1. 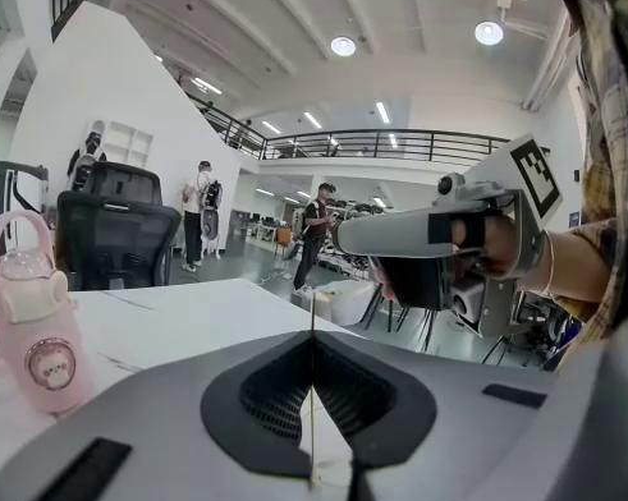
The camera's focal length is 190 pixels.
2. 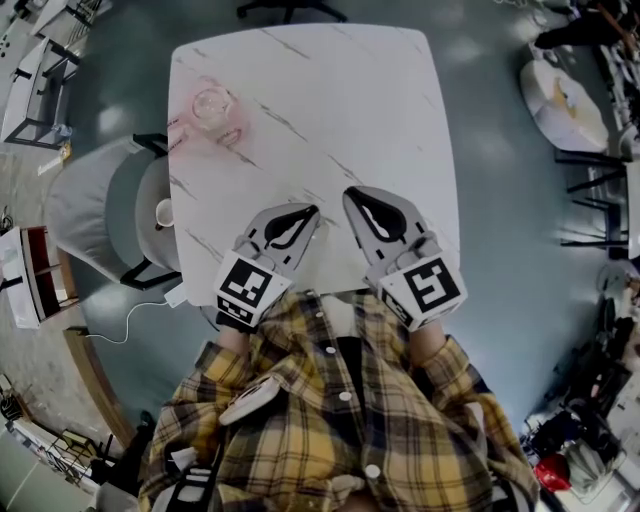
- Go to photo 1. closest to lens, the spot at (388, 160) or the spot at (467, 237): the spot at (467, 237)
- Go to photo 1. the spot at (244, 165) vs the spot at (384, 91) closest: the spot at (384, 91)
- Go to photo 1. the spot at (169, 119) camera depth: 2.16 m
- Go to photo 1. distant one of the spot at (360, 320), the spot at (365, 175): the spot at (365, 175)
